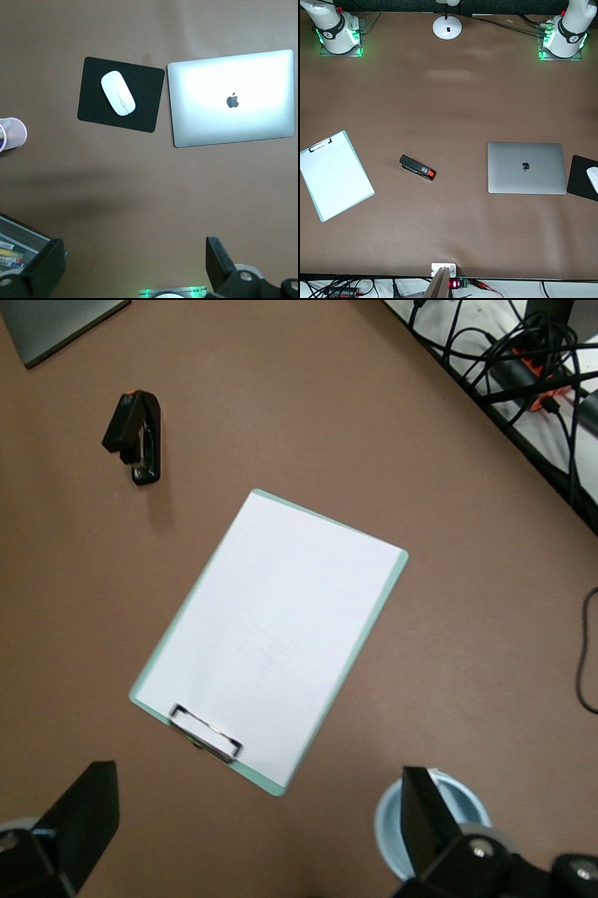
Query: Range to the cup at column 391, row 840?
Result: 42 cm.
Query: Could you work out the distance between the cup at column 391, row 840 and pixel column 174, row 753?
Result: 26 cm.
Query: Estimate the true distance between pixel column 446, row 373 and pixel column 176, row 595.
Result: 45 cm.
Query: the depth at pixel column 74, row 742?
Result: 58 cm.
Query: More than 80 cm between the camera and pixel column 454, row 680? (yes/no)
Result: No.
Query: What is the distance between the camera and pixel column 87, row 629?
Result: 63 cm.
